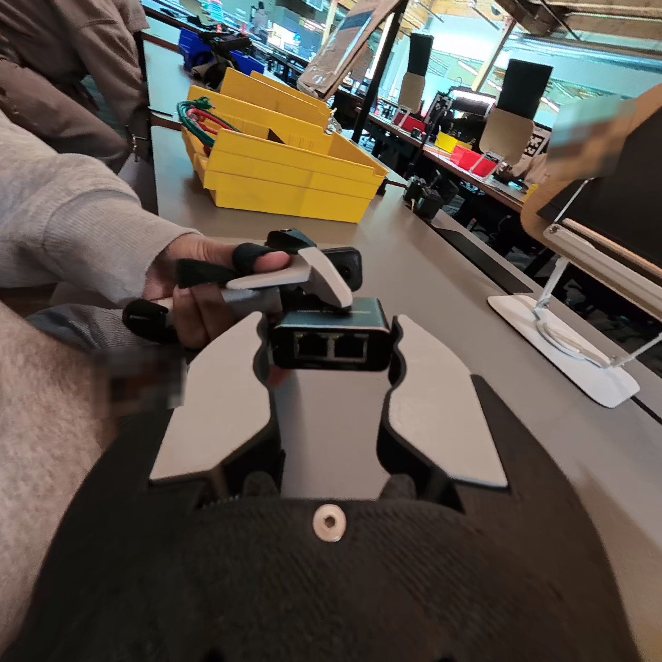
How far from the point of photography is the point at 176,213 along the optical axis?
363 mm

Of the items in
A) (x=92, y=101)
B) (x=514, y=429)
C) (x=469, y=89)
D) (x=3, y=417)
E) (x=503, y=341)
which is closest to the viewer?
(x=514, y=429)

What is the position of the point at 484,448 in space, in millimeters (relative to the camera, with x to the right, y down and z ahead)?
(38, 29, 68)

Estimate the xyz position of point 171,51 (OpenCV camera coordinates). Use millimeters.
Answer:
(-726, -1272, 1262)

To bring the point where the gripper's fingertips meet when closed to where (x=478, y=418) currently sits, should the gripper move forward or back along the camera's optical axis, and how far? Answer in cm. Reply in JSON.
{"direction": "back", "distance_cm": 6.9}

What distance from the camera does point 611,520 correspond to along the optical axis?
24.4 cm

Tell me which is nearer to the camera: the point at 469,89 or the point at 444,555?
the point at 444,555

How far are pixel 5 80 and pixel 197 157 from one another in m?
0.72

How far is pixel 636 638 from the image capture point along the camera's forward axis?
0.18 m

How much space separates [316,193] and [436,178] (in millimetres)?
472

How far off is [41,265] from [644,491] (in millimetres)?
590

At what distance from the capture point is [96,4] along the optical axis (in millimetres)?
663

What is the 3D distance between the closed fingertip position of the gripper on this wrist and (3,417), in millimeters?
183

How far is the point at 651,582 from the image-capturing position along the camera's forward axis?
0.706 ft

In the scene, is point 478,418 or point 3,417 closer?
point 478,418

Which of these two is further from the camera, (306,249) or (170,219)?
(170,219)

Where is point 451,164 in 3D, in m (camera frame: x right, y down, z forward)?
(0.869, -1.196, 1.996)

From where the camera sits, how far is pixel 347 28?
40.39 inches

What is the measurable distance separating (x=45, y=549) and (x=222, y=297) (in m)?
0.15

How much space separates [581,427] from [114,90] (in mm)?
1190

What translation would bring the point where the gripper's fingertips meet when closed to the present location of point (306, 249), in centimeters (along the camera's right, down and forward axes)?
(-1.4, -4.2, 2.2)

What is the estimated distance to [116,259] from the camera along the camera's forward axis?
0.20 metres

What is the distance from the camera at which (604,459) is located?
0.978ft

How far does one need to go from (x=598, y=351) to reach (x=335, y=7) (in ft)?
23.43

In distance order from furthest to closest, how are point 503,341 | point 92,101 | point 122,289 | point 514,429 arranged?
point 92,101 → point 503,341 → point 122,289 → point 514,429

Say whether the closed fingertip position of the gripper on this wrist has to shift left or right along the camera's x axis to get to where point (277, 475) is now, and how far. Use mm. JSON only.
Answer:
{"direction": "left", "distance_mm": 35}

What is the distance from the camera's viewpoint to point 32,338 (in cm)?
19.8
